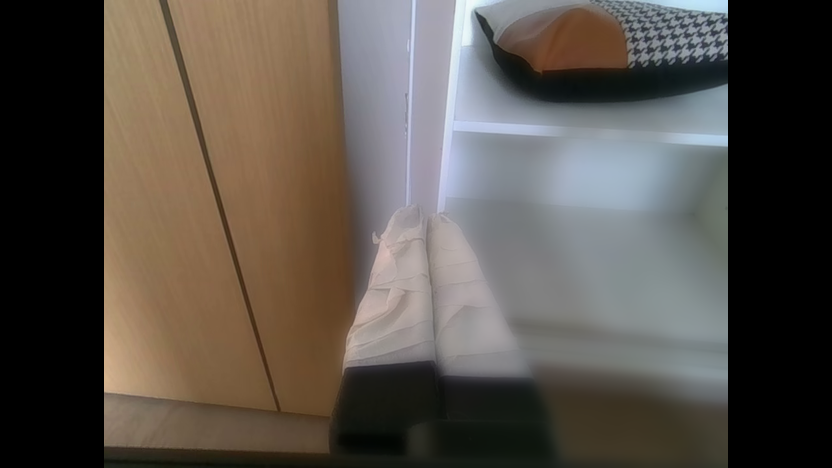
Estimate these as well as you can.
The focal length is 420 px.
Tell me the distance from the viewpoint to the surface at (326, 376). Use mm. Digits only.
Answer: 758
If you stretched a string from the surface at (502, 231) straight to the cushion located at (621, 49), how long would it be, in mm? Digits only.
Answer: 614
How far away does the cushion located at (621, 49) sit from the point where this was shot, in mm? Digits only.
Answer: 729
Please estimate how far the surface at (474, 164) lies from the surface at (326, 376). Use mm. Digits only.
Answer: 800
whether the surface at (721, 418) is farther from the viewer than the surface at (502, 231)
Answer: No.
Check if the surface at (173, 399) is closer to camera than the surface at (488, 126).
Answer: No.
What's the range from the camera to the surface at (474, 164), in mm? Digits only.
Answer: 1309
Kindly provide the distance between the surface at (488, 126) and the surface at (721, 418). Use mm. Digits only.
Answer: 786
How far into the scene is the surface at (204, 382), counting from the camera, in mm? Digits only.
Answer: 777
